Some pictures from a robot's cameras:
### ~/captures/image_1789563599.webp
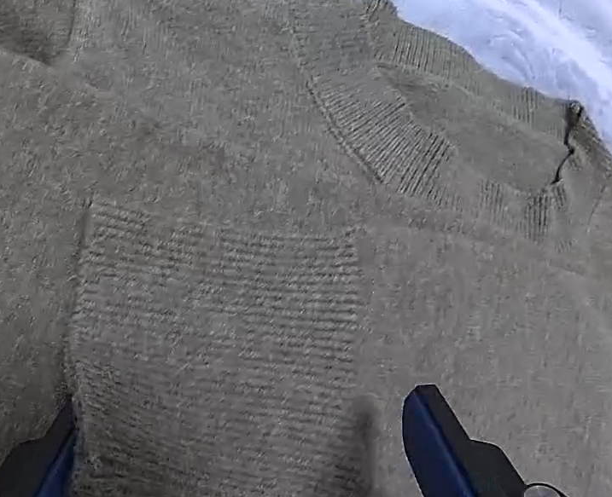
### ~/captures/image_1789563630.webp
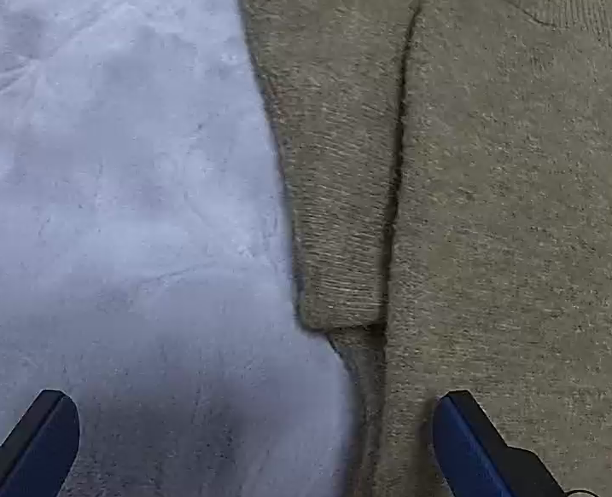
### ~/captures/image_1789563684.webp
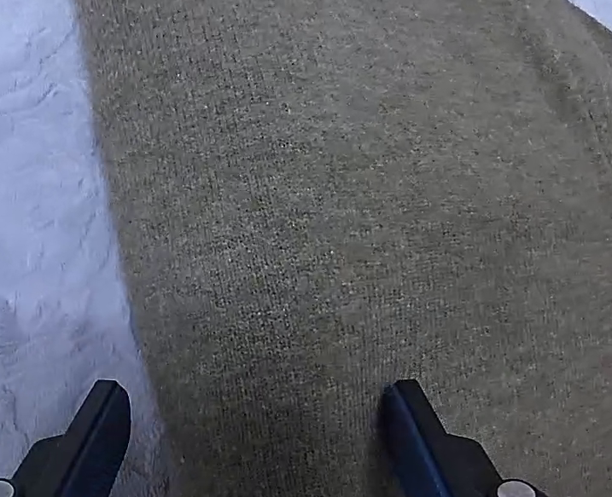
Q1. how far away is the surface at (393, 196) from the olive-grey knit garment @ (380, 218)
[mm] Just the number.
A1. 7

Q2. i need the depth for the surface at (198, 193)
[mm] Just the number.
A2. 114

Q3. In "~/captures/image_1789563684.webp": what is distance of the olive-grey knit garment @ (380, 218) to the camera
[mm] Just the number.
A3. 122

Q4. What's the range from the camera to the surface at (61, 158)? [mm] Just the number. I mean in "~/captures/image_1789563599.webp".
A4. 122

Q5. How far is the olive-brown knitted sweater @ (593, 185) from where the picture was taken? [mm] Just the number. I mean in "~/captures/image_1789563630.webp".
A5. 162

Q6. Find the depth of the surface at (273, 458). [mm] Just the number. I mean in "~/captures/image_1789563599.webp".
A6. 129

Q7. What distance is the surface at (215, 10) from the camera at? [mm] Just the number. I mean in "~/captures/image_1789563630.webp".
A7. 155

